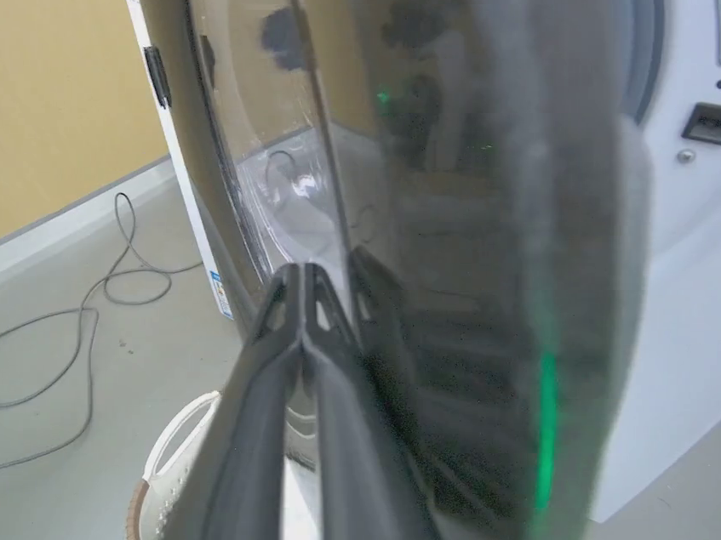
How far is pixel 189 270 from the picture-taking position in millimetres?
868

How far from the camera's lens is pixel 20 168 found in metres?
0.82

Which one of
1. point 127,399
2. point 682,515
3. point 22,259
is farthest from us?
point 22,259

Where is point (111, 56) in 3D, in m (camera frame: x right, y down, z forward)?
(-0.595, -0.515, 0.896)

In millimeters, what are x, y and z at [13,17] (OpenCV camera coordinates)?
(-699, -516, 709)

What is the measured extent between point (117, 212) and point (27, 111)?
0.33 m

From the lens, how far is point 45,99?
2.665 feet

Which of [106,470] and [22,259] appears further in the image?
[22,259]

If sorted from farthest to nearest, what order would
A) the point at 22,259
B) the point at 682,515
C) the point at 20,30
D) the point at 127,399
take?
the point at 22,259, the point at 20,30, the point at 127,399, the point at 682,515

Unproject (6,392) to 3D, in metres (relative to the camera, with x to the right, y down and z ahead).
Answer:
(-0.611, 0.217, 0.636)

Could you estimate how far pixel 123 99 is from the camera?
956 millimetres

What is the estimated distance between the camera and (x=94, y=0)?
2.693ft

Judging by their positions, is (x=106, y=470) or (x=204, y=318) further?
(x=204, y=318)

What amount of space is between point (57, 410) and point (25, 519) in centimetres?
16.9

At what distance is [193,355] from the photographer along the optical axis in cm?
70.4

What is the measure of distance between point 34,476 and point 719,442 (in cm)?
94.5

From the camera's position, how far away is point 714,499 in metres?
0.56

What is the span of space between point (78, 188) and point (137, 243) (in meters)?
0.22

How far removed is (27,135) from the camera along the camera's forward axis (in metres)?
0.81

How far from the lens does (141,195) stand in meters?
1.10

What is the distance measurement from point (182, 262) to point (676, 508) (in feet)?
2.93

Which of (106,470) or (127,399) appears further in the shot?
(127,399)

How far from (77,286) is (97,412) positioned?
1.154 ft
